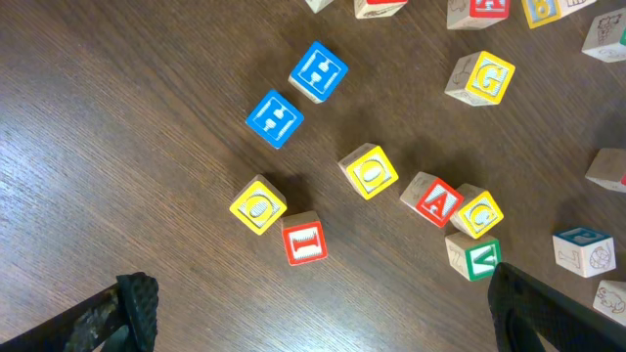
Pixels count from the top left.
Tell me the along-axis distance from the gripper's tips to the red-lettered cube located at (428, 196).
Still 14 centimetres.
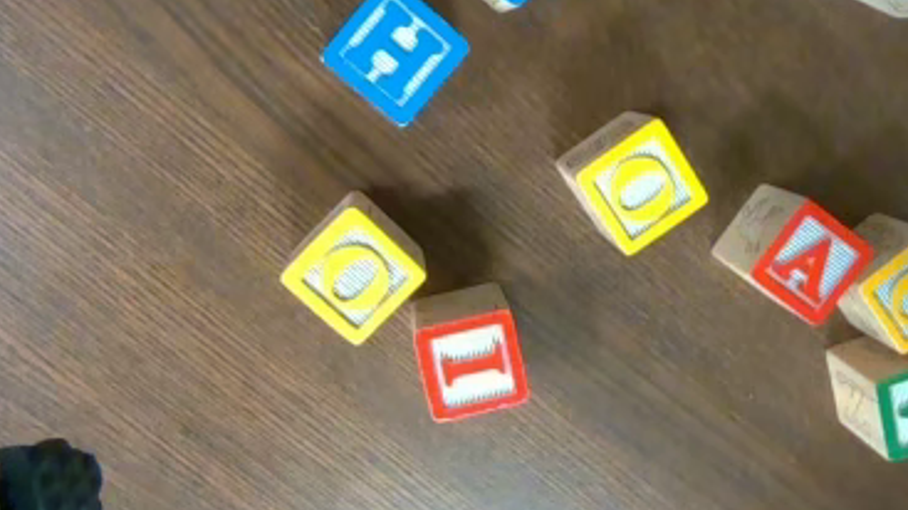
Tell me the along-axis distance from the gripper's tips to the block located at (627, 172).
Still 14 centimetres.
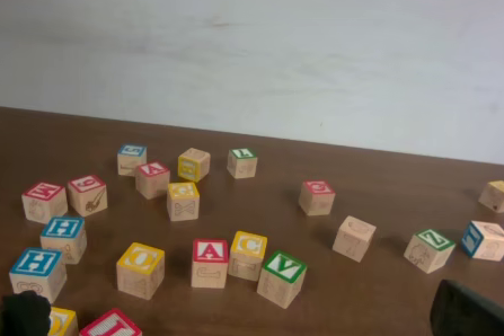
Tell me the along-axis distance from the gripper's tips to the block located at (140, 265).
Still 16 centimetres.
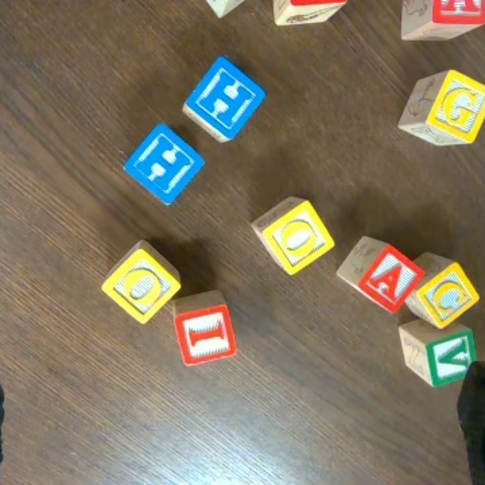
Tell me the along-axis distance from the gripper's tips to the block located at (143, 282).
Still 13 centimetres.
